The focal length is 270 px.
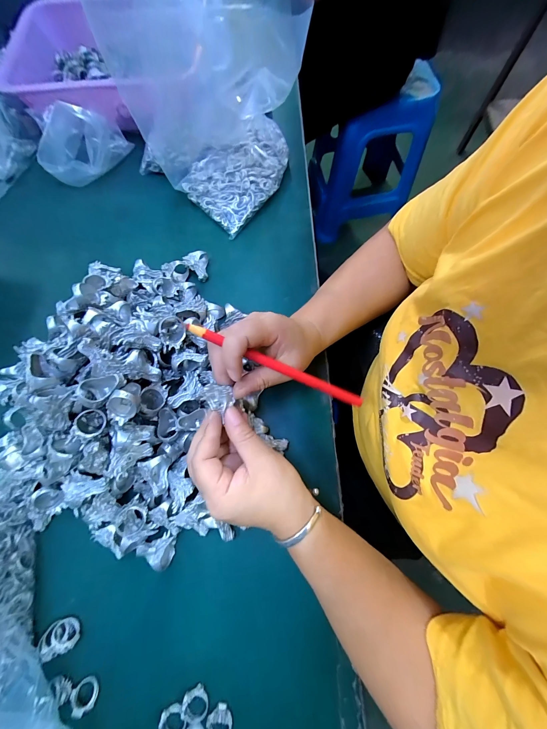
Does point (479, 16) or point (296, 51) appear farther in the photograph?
point (479, 16)

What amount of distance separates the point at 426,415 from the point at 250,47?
0.38m

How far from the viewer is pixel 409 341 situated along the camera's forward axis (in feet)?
0.79

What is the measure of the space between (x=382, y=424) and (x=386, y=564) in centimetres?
12.1

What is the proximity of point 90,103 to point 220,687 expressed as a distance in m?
0.73

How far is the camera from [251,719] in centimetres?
23.9

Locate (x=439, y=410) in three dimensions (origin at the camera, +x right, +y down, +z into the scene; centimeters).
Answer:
(13.1, 3.6, 21.0)

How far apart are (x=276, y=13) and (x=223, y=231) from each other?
0.20 m

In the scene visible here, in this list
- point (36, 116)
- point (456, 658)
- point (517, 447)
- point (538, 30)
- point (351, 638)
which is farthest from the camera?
point (538, 30)

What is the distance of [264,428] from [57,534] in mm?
249

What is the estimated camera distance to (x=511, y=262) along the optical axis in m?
0.16

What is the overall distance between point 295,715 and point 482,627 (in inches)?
7.51

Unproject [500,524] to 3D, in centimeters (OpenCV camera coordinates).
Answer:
(12.3, 8.7, 14.5)

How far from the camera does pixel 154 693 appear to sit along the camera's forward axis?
24.1 cm

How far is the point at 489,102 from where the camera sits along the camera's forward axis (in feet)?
3.35

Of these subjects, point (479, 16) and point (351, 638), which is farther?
point (479, 16)

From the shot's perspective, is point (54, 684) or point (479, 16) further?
point (479, 16)

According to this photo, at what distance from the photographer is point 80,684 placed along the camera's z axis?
242mm

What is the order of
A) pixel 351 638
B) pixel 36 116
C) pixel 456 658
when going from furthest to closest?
pixel 36 116
pixel 351 638
pixel 456 658

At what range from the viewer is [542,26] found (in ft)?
2.87

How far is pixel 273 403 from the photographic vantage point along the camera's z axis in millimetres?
308

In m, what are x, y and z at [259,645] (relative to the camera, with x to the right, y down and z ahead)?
(-0.014, 0.275, 0.261)

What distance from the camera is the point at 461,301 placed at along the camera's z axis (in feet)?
0.61
